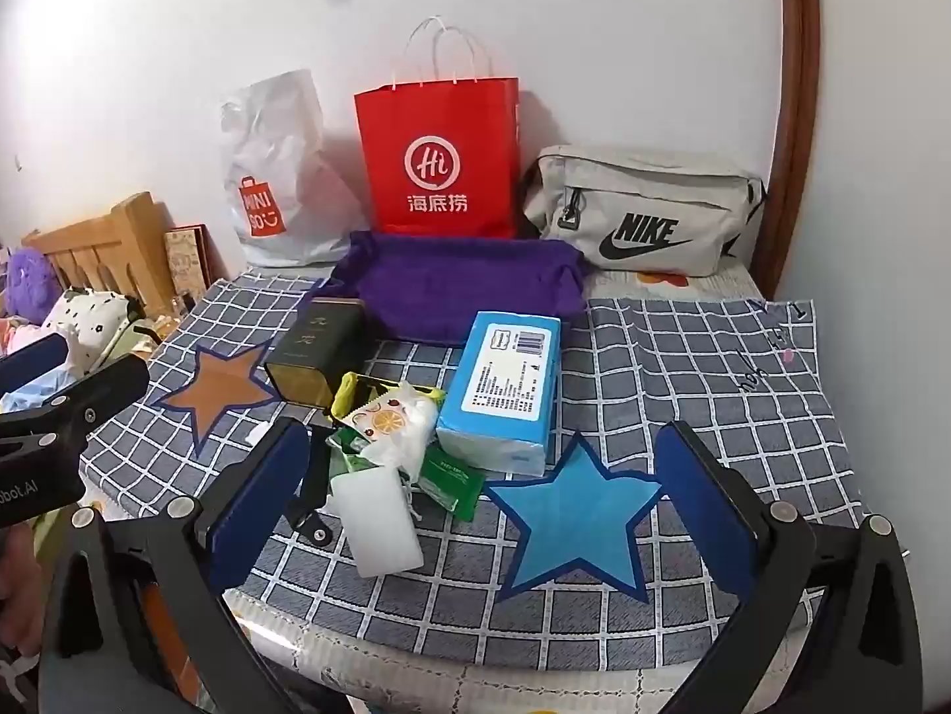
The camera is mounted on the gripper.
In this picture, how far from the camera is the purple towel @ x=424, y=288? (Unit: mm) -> About 573 millimeters.
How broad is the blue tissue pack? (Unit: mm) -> About 90 millimeters.
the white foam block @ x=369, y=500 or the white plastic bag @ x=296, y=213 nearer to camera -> The white foam block.
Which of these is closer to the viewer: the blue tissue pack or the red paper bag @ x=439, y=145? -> The blue tissue pack.
